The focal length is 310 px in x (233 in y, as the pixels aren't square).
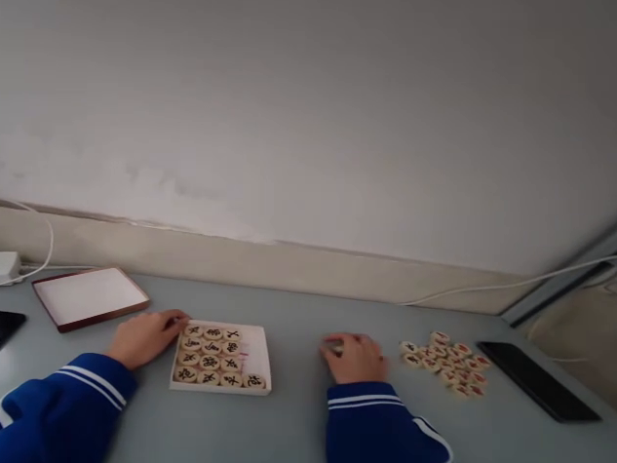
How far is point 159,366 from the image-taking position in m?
0.308

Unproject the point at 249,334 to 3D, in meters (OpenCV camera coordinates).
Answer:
(-0.084, 0.195, 0.414)

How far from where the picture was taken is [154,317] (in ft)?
1.103

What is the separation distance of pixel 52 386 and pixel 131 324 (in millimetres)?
115

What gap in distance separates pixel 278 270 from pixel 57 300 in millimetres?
346

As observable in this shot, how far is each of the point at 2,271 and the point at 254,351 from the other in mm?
386

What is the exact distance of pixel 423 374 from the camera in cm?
46.7

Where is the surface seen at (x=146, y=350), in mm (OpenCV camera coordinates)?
(-178, 175, 296)

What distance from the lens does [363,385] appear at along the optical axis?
0.358 meters

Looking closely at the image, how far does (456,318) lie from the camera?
72.2 cm

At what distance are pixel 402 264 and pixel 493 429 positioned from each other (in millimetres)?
334

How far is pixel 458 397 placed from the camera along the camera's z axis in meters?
0.447

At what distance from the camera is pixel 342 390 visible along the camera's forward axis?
351 mm

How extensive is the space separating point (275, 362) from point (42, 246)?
0.440 m

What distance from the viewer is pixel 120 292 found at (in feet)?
1.294

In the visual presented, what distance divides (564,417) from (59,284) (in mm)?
758

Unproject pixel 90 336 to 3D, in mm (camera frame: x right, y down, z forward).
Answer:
(-270, 171, 318)

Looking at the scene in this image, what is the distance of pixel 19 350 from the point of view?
27.3cm
